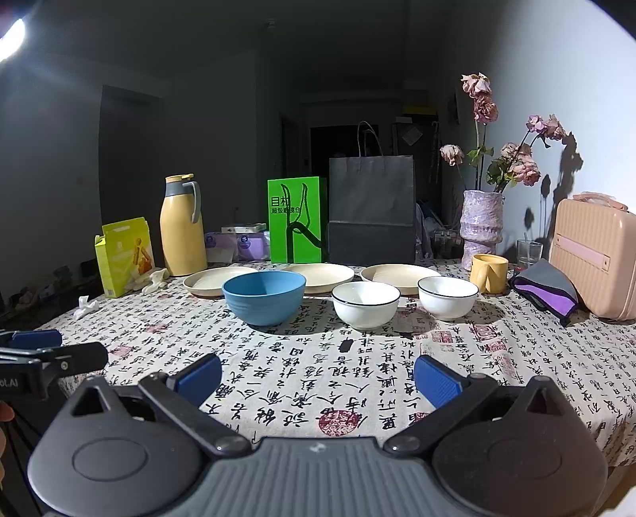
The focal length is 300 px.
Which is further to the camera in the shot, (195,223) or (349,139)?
(349,139)

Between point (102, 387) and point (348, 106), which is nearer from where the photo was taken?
point (102, 387)

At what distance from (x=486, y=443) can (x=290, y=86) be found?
15.791ft

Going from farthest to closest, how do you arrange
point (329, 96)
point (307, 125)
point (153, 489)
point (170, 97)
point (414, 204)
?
point (307, 125) → point (329, 96) → point (170, 97) → point (414, 204) → point (153, 489)

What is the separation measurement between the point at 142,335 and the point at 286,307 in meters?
0.284

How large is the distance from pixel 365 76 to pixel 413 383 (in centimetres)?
466.6

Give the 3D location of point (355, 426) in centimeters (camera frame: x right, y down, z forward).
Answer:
(3.8, 14.4, 28.0)

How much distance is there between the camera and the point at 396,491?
0.139 feet

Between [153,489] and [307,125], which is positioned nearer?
[153,489]

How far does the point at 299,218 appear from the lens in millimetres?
914

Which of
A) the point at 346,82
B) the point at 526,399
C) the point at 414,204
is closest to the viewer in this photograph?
the point at 526,399

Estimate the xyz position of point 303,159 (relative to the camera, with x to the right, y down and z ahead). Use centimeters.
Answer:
(-25.7, -220.1, 476.7)

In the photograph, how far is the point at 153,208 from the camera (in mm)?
3328

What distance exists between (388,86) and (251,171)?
111.57 inches

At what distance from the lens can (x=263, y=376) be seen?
37.3 centimetres

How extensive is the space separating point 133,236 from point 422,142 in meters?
3.239

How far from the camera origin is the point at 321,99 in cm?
424.4

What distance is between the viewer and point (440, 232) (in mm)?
2220

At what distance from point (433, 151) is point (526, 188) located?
2303 millimetres

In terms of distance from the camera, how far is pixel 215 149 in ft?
9.873

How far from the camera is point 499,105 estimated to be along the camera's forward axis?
1.169m

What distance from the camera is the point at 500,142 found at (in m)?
1.264

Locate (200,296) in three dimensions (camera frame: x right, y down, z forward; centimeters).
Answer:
(-28.6, 2.1, 67.5)
